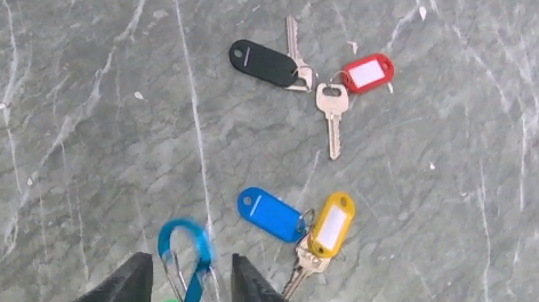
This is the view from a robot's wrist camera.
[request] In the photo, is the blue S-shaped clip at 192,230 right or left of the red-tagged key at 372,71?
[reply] Left
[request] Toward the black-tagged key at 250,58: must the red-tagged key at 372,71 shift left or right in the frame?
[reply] Left
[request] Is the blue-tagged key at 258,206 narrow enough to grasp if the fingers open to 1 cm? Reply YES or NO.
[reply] NO
